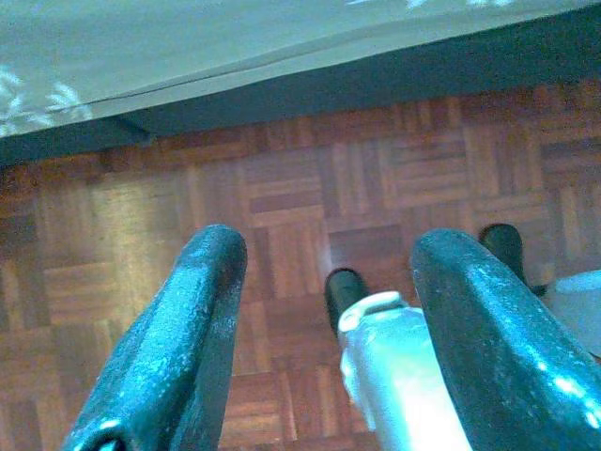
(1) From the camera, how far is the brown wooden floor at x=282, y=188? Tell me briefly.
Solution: 0.659 m from the camera.
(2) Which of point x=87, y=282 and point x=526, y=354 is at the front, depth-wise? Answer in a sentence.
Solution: That would be point x=526, y=354.
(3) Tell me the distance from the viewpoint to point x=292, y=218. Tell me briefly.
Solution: Estimated at 0.657 m.
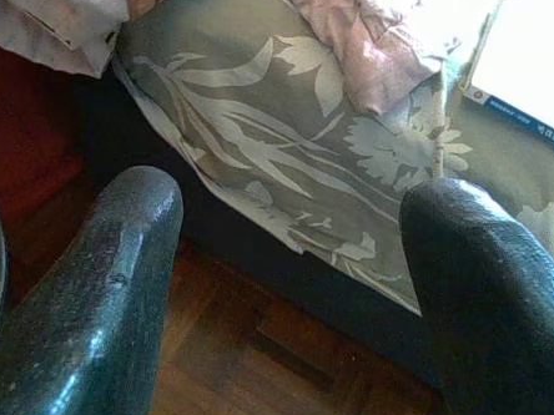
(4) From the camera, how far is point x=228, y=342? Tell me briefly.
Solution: 0.700 m from the camera.
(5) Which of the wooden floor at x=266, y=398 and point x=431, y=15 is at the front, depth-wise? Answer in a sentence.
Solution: That would be point x=431, y=15.
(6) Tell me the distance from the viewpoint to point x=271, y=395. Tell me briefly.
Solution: Estimated at 0.679 m.
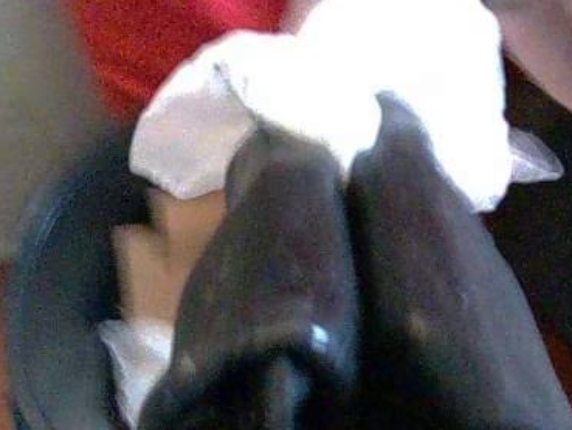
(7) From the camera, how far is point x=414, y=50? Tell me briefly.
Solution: 0.095 m from the camera.
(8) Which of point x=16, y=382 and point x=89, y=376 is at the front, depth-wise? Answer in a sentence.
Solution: That would be point x=16, y=382.
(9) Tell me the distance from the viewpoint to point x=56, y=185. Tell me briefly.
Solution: Estimated at 0.385 m.
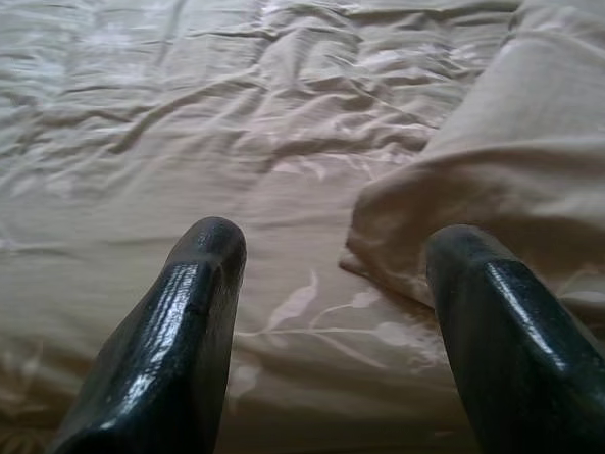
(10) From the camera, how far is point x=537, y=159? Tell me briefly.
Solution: 0.329 m from the camera.
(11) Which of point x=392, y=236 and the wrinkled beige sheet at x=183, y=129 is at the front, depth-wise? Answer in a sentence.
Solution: That would be point x=392, y=236.
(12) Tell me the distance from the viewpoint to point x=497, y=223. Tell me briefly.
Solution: Estimated at 0.328 m.
